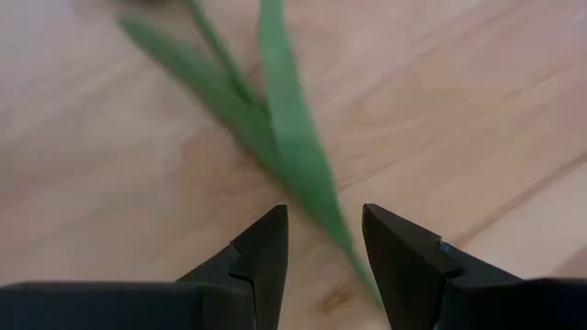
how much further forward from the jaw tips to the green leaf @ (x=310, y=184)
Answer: 0.012 m.
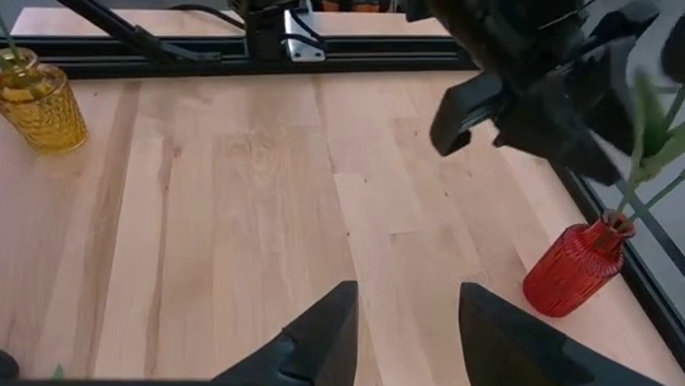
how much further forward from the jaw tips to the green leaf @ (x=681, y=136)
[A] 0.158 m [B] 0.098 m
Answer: [A]
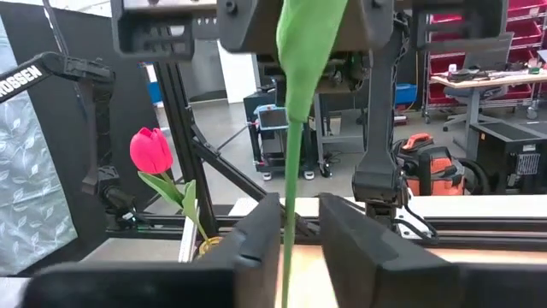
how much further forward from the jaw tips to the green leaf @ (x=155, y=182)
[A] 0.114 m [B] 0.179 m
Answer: [B]
